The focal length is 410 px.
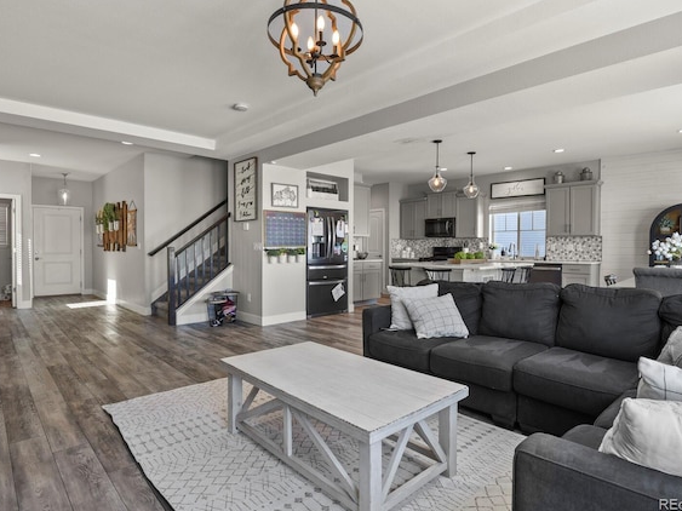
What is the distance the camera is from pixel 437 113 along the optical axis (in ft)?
11.8

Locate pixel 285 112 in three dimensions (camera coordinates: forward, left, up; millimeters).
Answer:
(4725, 633, 1636)

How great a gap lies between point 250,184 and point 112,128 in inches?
74.0

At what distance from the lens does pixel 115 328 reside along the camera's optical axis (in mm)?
5856

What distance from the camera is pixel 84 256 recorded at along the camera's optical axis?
971cm

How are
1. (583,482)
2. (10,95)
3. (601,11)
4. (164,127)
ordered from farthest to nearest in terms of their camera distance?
(164,127) → (10,95) → (601,11) → (583,482)

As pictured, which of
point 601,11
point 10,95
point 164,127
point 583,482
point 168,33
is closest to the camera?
point 583,482

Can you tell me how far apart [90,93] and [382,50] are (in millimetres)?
3056

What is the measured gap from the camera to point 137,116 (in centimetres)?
504

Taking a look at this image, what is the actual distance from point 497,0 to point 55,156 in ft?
25.0

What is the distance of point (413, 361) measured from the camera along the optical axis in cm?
309

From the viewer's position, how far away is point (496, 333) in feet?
10.6

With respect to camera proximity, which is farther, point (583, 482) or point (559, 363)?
point (559, 363)

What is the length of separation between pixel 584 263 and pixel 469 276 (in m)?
2.71

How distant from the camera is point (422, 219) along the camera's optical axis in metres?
9.42

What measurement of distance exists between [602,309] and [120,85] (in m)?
4.56

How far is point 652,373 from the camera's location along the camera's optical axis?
51.0 inches

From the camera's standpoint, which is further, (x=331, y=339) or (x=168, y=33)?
(x=331, y=339)

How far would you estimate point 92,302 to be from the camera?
8.52 m

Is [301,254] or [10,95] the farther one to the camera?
[301,254]

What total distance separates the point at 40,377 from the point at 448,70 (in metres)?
4.43

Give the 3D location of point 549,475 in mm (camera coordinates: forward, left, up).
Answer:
(1150, -588, -620)

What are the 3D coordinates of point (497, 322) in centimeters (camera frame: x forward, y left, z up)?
(323, -123, -53)
